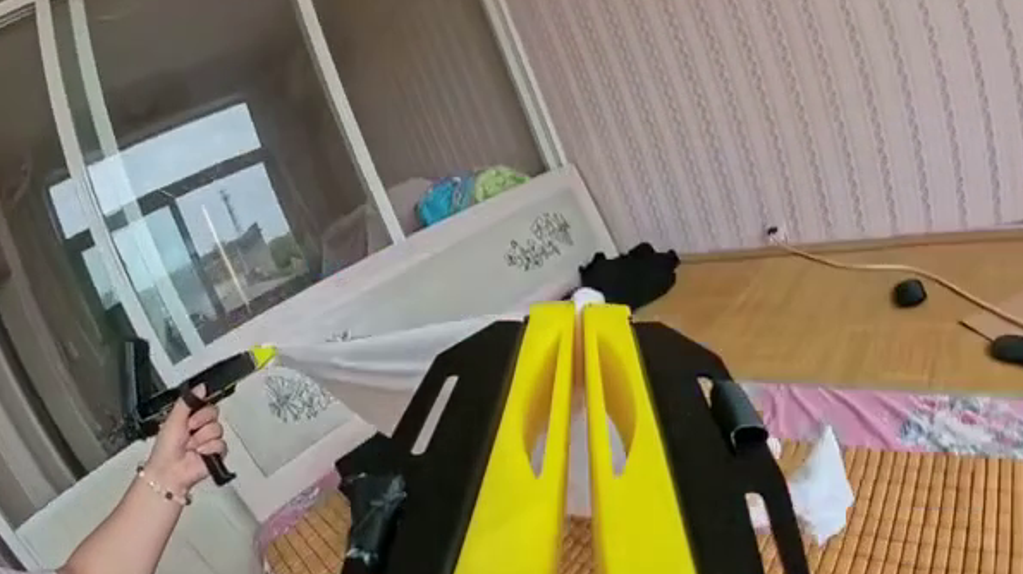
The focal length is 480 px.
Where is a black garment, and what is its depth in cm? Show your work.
Pixel: (642, 272)
Opposite edges: (588, 287), (676, 266)
Apparent size = sqrt((676 - 588)^2 + (287 - 266)^2) = 90 px
True size ≈ 34.7 cm
Distance = focal length * true size / apparent size = 480 * 34.7 / 90 = 185.1 cm
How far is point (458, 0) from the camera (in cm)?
197.6
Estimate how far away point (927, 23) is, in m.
1.032
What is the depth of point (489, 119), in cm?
213.5
